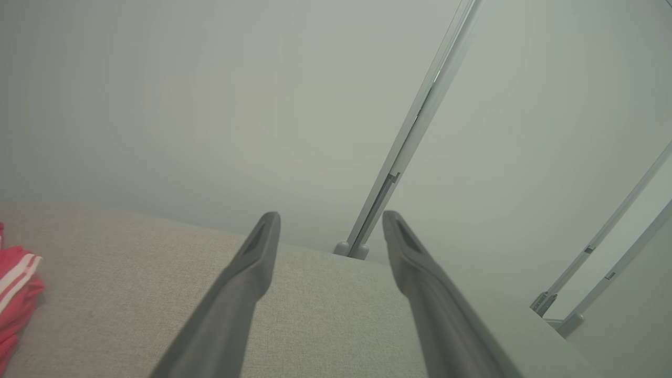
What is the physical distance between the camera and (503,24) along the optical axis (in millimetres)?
624

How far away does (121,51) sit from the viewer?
48.6 centimetres

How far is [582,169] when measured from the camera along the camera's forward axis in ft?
2.876

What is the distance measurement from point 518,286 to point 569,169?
533 millimetres

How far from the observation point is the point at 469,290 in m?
0.584

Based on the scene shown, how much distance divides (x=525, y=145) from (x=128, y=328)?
3.294ft

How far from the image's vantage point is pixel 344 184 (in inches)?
28.79

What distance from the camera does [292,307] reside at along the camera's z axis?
0.326 m

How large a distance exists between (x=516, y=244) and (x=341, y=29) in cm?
97.2

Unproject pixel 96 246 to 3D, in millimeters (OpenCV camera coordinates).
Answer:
(-292, 54, 299)

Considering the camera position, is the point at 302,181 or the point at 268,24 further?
the point at 302,181

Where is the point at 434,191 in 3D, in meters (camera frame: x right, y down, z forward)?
(0.305, -0.030, 0.810)

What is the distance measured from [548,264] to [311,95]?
1179 millimetres

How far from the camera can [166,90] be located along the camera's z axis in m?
0.536

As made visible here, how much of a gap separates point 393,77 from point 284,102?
0.903 ft

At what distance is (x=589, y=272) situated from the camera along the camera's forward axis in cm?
103.4

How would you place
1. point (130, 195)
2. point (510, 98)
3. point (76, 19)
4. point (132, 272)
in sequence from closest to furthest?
point (132, 272)
point (76, 19)
point (130, 195)
point (510, 98)

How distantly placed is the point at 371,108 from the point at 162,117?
0.486 meters

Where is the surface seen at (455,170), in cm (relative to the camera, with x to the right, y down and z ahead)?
(36.2, -9.6, 78.8)

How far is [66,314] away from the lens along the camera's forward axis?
0.712 ft

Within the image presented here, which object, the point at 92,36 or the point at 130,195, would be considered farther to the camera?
the point at 130,195

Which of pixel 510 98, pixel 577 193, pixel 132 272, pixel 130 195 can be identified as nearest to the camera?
pixel 132 272

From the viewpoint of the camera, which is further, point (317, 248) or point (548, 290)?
point (548, 290)
